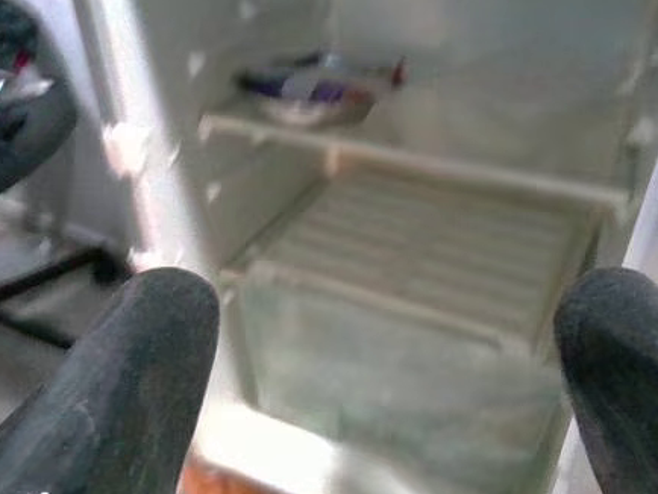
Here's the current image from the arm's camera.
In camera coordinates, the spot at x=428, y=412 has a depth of 0.61 meters.
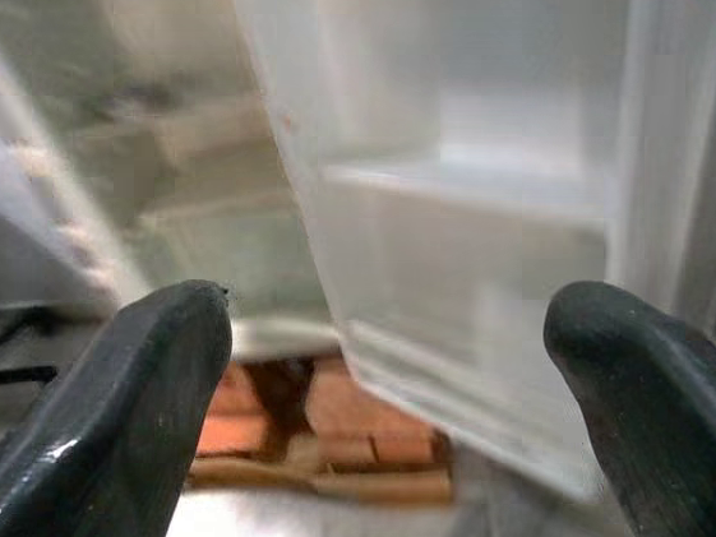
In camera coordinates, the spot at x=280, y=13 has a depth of 0.44 meters.
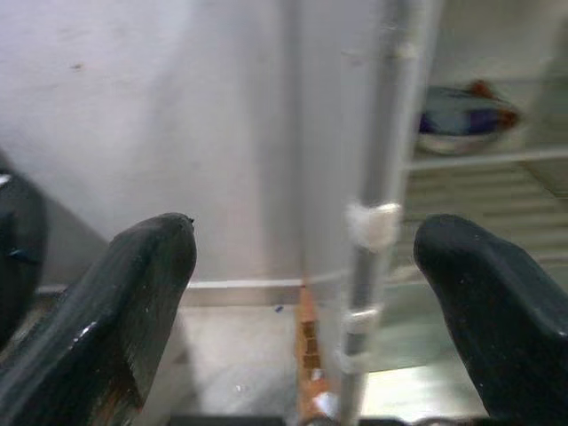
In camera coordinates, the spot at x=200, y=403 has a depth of 0.78 meters.
